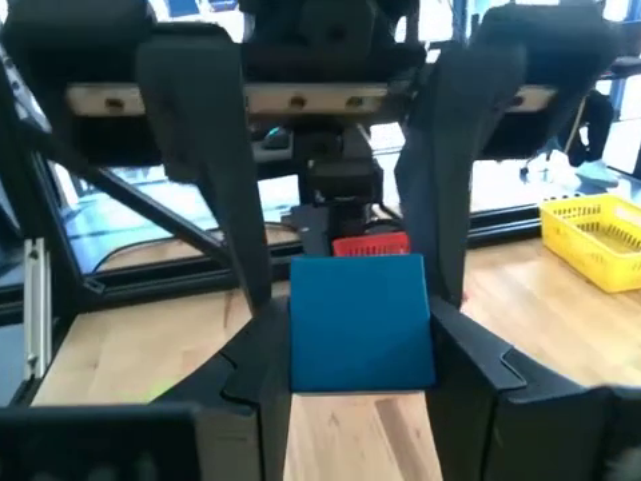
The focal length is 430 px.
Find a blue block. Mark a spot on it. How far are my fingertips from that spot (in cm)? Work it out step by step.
Where the fingertips would meet: pixel (351, 314), depth ≈ 10.9 cm
Blue block: pixel (359, 305), depth ≈ 9.5 cm
Ahead = object depth - fingertip depth = 9.5 - 10.9 = -1.4 cm
Right of the fingertips ≈ 0.0 cm
Down from the fingertips ≈ -0.4 cm
Straight-line distance = sqrt(ahead^2 + right^2 + down^2) = sqrt((-1.4)^2 + 0.0^2 + (-0.4)^2) = 1.5 cm
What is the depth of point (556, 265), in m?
0.55
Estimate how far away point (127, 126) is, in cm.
16.2
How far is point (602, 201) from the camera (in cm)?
58.8
